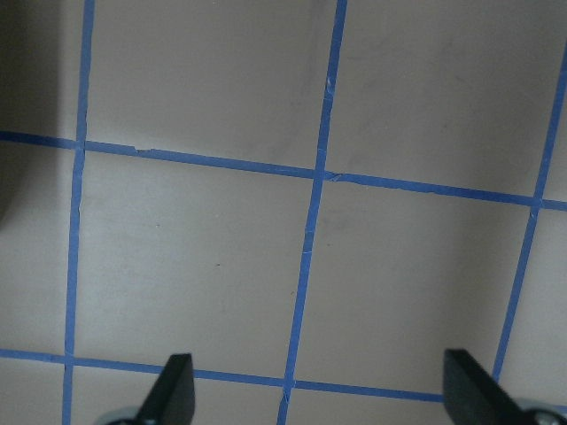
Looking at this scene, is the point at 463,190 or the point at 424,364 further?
the point at 424,364

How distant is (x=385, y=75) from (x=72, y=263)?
0.389 meters

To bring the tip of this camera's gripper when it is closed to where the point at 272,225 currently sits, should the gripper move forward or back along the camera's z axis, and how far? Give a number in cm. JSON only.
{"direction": "forward", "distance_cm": 28.6}

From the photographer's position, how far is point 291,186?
44.0cm

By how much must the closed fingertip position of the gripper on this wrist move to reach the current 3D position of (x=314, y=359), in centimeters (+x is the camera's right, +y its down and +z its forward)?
(2.1, 11.1, 31.4)

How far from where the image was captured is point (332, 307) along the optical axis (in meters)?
0.464

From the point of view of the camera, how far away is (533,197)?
45.0 cm

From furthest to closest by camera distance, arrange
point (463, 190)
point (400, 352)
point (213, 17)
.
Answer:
1. point (400, 352)
2. point (463, 190)
3. point (213, 17)

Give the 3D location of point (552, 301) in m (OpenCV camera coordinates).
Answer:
(0.307, 0.102, 0.471)

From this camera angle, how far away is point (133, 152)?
0.428m

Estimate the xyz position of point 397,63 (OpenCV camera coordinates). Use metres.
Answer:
(0.115, -0.153, 0.422)

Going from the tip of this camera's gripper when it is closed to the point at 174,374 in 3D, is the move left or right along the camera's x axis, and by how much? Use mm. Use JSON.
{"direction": "left", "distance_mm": 46}

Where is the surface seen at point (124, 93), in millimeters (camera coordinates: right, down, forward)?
(-164, -121, 419)

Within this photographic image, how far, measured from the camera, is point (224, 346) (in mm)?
468

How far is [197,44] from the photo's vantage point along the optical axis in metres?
0.413

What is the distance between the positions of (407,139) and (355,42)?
0.372 feet

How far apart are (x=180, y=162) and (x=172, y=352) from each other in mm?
216

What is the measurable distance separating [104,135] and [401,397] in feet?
1.459

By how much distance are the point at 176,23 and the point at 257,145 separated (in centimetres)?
14.4

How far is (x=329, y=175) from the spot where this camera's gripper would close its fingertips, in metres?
0.298

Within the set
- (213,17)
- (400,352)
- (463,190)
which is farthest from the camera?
(400,352)

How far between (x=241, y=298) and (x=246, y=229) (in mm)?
79

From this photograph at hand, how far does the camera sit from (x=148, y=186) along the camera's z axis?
435 millimetres

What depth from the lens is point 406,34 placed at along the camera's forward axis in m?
0.418

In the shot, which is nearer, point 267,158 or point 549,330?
point 267,158

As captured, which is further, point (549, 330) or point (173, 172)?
point (549, 330)

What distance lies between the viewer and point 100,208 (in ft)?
1.436
